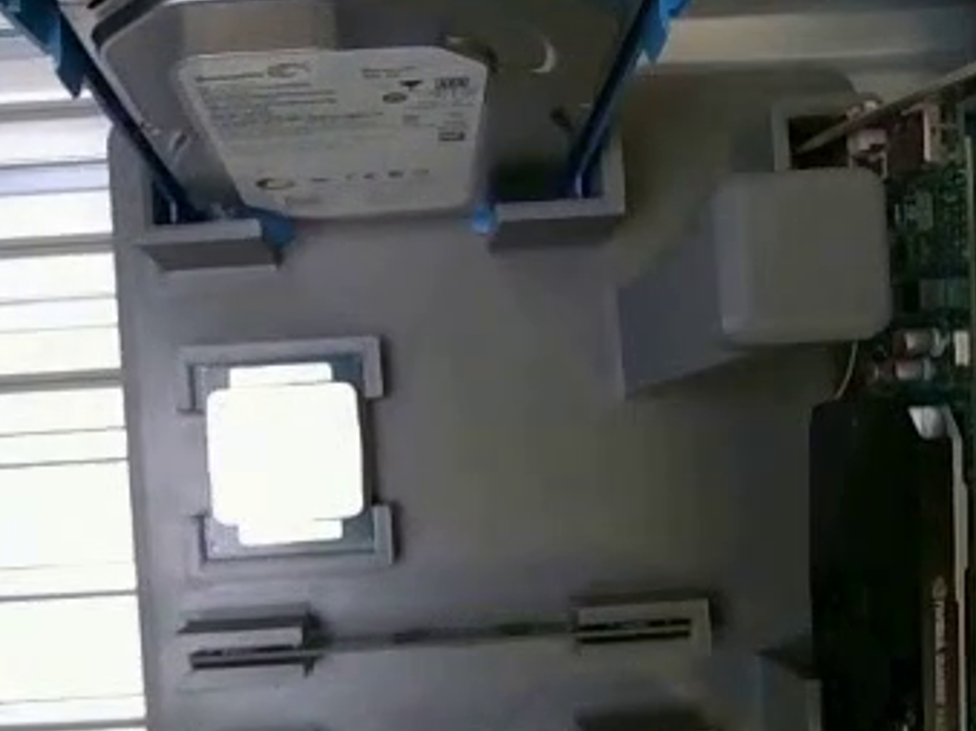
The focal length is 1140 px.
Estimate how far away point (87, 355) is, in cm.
33.4
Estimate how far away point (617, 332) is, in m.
0.325
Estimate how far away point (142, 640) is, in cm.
32.9
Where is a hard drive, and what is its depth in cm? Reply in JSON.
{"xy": [367, 84], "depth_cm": 22.2}
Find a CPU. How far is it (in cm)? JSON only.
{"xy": [292, 453], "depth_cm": 31.3}
